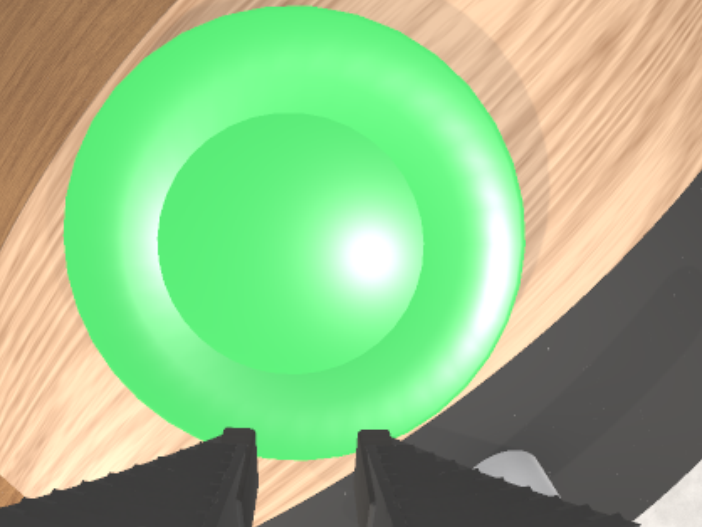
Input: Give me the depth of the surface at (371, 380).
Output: The surface at (371, 380) sits about 25.1 cm away.
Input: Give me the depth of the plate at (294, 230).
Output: The plate at (294, 230) sits about 23.1 cm away.
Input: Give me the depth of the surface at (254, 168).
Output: The surface at (254, 168) sits about 22.2 cm away.
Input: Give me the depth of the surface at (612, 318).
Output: The surface at (612, 318) sits about 26.3 cm away.
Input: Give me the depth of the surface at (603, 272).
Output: The surface at (603, 272) sits about 25.5 cm away.
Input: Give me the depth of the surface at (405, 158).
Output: The surface at (405, 158) sits about 22.4 cm away.
